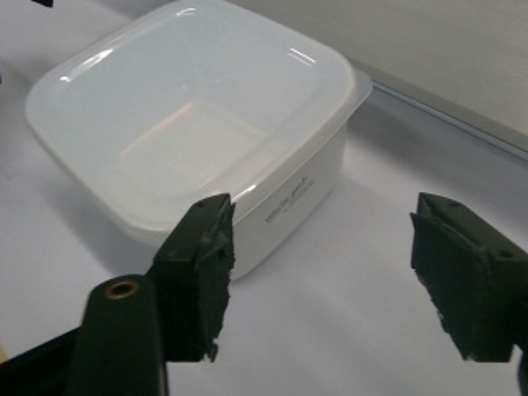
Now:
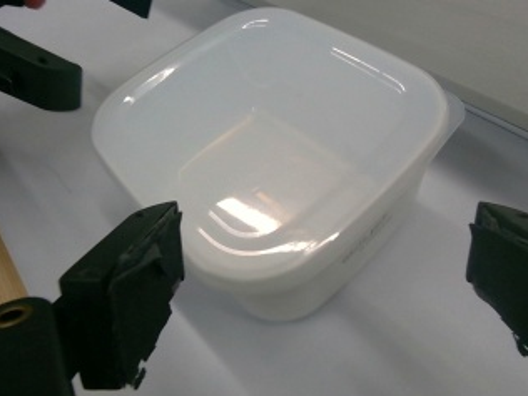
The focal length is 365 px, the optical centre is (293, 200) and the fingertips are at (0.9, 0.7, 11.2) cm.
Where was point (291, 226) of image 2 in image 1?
[212, 184]
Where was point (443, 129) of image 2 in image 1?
[351, 100]
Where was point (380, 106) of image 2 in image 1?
[295, 80]
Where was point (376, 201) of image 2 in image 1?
[288, 159]
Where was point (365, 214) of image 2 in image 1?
[278, 171]
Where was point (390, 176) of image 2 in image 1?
[301, 138]
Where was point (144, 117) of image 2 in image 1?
[83, 98]
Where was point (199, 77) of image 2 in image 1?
[135, 59]
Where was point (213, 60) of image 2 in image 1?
[148, 44]
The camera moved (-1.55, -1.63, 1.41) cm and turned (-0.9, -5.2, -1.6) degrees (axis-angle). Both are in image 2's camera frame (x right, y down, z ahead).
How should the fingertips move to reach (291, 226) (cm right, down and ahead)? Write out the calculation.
Match in image 1: (212, 184)
Lens distortion: small
Without the rotation = (212, 184) rotated by (0.9, 5.2, 1.6) degrees = (247, 177)
Parallax in y = 177 − 226 = -49 px
Pixels from centre = 177 − 200 = -23 px
Depth = (focal length × move down − pixels from centre × move ahead) / parallax = (365 × (-1.63) − (-23) × 1.41) / (-49) = (-594.95 − (-32.43)) / (-49) = -562.52 / (-49) = 11.5 cm
Right of the camera = (x − centre x) × depth / focal length = (291 − 293) × 11.5 / 365 = -0.1 cm
Down from the camera = (y − centre y) × depth / focal length = (226 − 200) × 11.5 / 365 = 0.8 cm
From the fingertips = (right, down, depth) − fingertips = (-0.1, 0.8, 11.5) − (0.9, 0.7, 11.2) = (-1.0, 0.1, 0.3) cm
Would closing now pinch that exact spot? yes
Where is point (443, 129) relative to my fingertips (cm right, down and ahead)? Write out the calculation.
Match in image 1: (351, 100)
Lens distortion: small
Without the rotation = (351, 100) rotated by (0.9, 5.2, 1.6) degrees = (389, 94)
Parallax in x = 389 − 443 = -54 px
Pixels from centre = 389 − 293 = 96 px
Depth = (focal length × move right − pixels from centre × move ahead) / parallax = (365 × (-1.55) − 96 × 1.41) / (-54) = (-565.75 − 135.36) / (-54) = -701.11 / (-54) = 13.0 cm
Right of the camera = (x − centre x) × depth / focal length = (443 − 293) × 13.0 / 365 = 5.3 cm
Down from the camera = (y − centre y) × depth / focal length = (129 − 200) × 13.0 / 365 = -2.5 cm
From the fingertips = (right, down, depth) − fingertips = (5.3, -2.5, 13.0) − (0.9, 0.7, 11.2) = (4.4, -3.2, 1.8) cm
Would closing now pinch that exact spot? no
